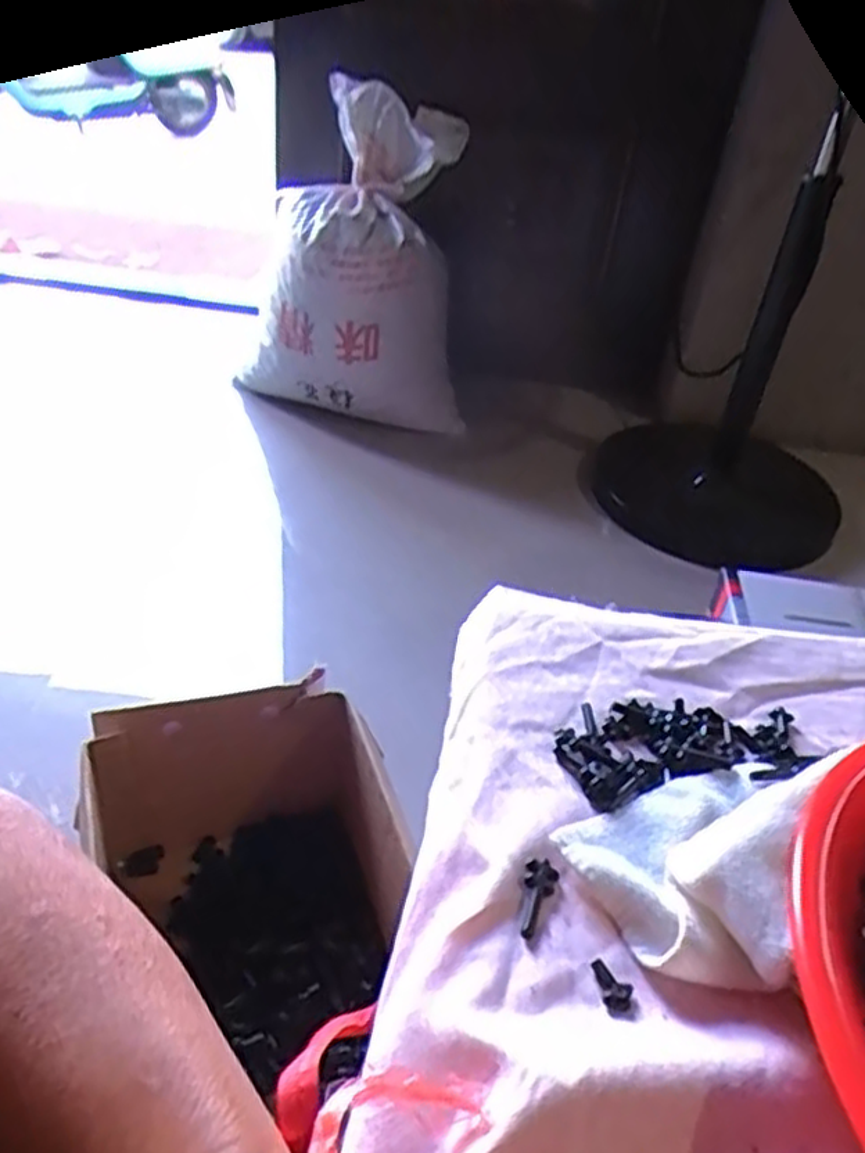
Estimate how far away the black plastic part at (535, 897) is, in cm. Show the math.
Edges: (545, 859), (528, 943)
True size ≈ 3.0 cm
Size in the image = √((545 − 528)² + (943 − 859)²) = 86 px
Focal length ≈ 880 px
Distance = focal length × true size / size in the image = 880 × 3.0 / 86 = 30.7 cm
